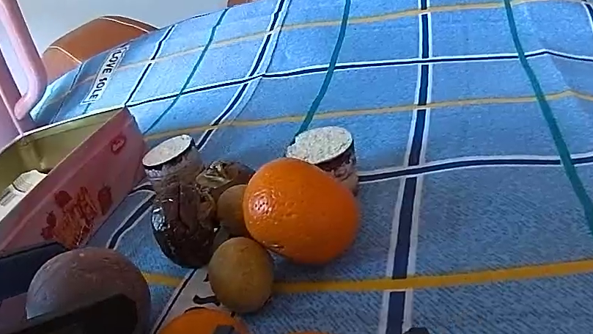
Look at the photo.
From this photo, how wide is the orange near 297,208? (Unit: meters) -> 0.046
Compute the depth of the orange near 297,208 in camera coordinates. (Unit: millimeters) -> 164
